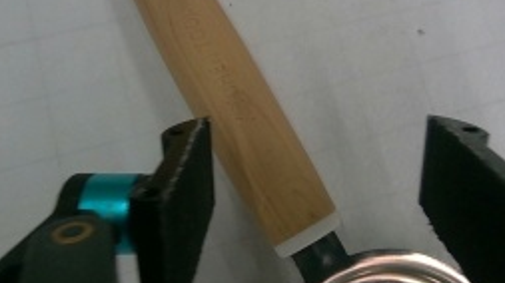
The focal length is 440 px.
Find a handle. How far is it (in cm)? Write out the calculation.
Location: (224, 88)
Opposite edges: (180, 90), (247, 51)
Apparent size = √((247 - 180)² + (90 - 51)²) = 78 px
Real size ≈ 2.2 cm
Distance = focal length · real size / apparent size = 440 · 2.2 / 78 = 12.4 cm
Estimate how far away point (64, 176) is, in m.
0.130
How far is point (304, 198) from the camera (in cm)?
11.4
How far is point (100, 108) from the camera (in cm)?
13.4
